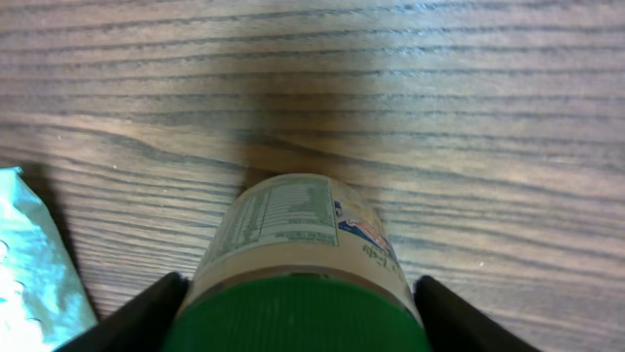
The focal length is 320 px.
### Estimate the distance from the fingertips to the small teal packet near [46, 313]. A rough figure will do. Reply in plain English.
From the fingertips, the distance to the small teal packet near [46, 313] comes to 0.12 m.

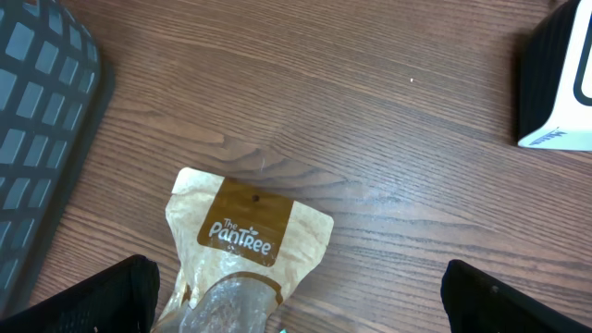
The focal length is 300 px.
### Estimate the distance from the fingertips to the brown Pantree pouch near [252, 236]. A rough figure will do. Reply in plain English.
From the fingertips, the distance to the brown Pantree pouch near [252, 236] comes to 0.16 m.

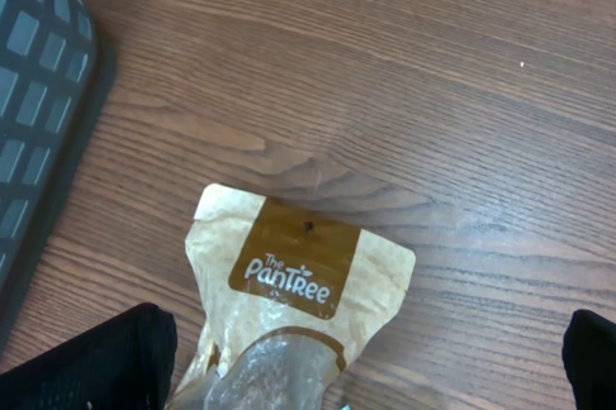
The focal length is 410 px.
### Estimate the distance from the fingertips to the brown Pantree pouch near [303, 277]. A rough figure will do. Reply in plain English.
From the fingertips, the distance to the brown Pantree pouch near [303, 277] comes to 0.16 m.

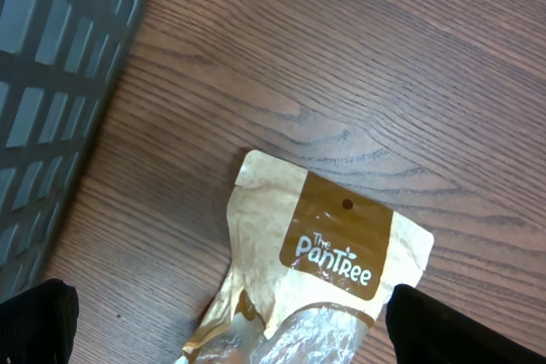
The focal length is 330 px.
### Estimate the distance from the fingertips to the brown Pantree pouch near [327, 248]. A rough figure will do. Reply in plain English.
From the fingertips, the distance to the brown Pantree pouch near [327, 248] comes to 0.13 m.

